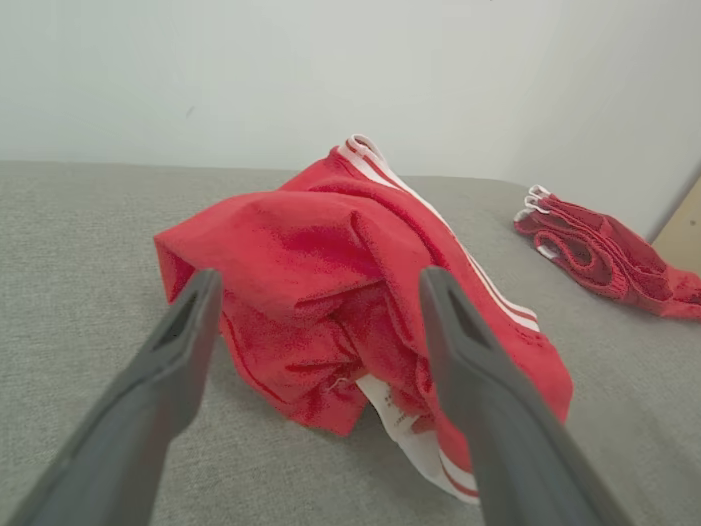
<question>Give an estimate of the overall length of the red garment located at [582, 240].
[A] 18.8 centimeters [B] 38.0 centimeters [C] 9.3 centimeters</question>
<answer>A</answer>
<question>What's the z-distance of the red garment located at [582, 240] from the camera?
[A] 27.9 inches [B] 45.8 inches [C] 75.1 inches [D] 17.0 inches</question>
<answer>D</answer>
